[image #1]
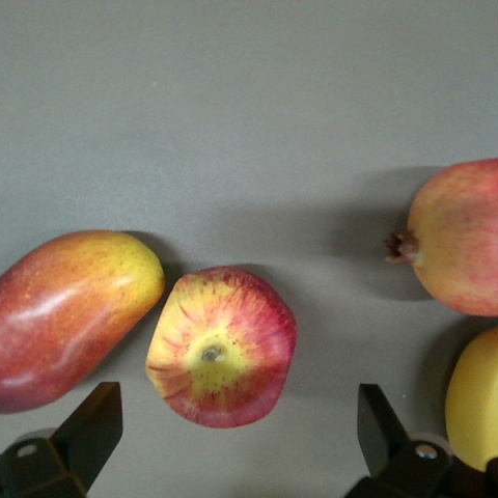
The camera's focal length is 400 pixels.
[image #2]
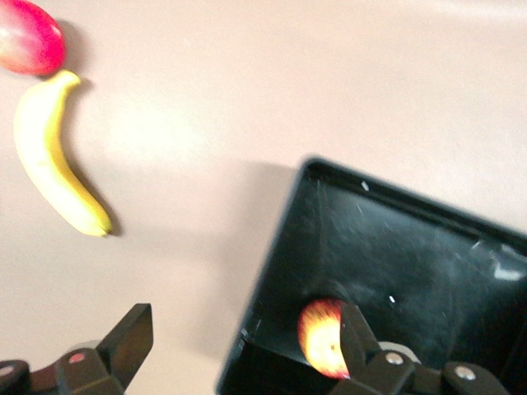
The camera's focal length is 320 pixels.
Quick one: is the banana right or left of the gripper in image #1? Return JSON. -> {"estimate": "right"}
